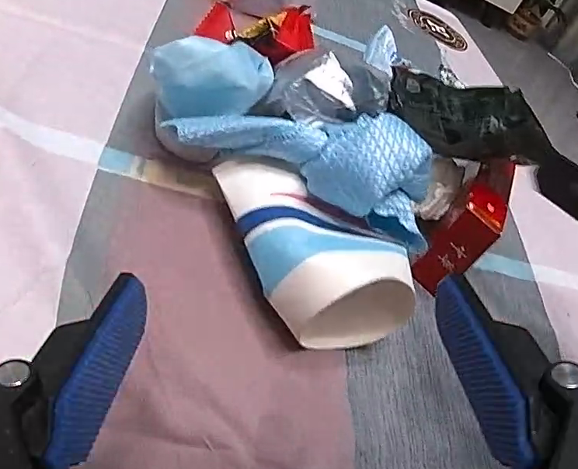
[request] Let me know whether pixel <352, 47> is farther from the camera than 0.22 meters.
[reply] yes
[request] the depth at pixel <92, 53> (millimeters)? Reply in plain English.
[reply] Relative to the camera, pixel <92, 53> sits at a depth of 250 millimeters.
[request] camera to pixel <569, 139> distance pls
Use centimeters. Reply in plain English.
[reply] Pixel <569, 139> sits 161.6 centimeters from the camera.
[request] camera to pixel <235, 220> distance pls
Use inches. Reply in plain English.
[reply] The depth of pixel <235, 220> is 8.0 inches.
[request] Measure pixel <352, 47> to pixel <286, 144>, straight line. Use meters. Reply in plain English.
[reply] The real-world distance between pixel <352, 47> and pixel <286, 144> is approximately 0.227 meters.
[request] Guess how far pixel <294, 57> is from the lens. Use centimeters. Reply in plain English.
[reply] Pixel <294, 57> appears at a camera distance of 23.7 centimeters.
